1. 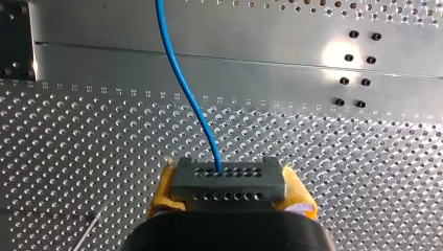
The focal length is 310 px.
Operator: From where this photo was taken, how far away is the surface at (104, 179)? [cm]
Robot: about 47 centimetres
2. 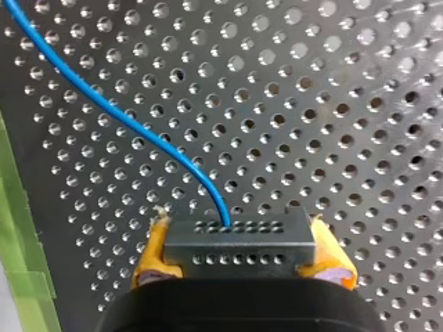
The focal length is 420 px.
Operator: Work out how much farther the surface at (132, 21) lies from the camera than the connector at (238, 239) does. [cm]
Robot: about 16 centimetres
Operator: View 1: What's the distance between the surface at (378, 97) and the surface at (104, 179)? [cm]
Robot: about 41 centimetres
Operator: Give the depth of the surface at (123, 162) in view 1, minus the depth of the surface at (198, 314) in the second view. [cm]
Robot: 39 centimetres
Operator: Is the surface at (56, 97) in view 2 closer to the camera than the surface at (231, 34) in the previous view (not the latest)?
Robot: yes
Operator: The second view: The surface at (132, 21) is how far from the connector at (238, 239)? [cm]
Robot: about 21 centimetres
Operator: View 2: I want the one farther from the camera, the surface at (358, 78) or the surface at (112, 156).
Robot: the surface at (112, 156)
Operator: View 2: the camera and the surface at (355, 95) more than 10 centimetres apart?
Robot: yes
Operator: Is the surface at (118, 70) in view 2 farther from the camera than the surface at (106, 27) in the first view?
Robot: no
